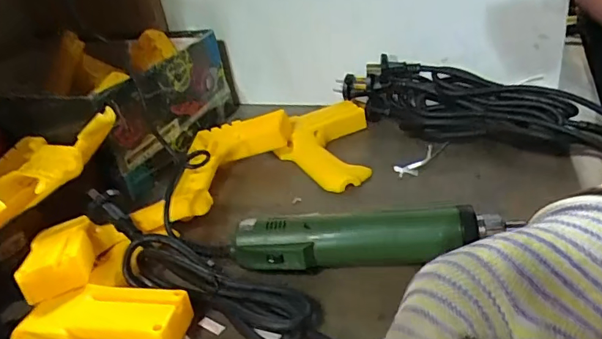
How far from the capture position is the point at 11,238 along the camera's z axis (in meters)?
0.41

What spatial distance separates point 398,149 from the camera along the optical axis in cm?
53.7

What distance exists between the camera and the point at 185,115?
57.7cm

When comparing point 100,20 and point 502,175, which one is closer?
point 502,175

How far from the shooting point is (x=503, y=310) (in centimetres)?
16.5

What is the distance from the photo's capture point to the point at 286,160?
21.43 inches

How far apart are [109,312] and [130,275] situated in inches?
2.21

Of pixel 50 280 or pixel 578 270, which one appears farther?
pixel 50 280

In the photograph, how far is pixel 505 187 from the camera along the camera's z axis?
468 millimetres

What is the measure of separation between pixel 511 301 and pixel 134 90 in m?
0.42

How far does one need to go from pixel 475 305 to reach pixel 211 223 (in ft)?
1.08

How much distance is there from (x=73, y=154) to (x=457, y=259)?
14.31 inches

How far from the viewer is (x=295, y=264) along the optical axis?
1.201ft

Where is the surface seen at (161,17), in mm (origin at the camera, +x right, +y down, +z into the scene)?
(-187, -203, 641)

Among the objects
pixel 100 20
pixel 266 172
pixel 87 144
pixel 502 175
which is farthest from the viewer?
pixel 100 20

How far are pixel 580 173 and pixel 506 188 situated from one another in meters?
0.07

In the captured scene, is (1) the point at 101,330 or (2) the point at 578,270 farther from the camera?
(1) the point at 101,330

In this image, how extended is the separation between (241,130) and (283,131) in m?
0.05

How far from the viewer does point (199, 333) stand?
34.2 centimetres

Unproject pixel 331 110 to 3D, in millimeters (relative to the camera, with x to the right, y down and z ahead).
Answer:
(38, -73, 594)

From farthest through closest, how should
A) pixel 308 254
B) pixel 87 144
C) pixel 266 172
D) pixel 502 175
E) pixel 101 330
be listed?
1. pixel 266 172
2. pixel 502 175
3. pixel 87 144
4. pixel 308 254
5. pixel 101 330

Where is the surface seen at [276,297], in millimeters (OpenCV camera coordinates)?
(-17, 90, 339)

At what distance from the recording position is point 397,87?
1.836 ft
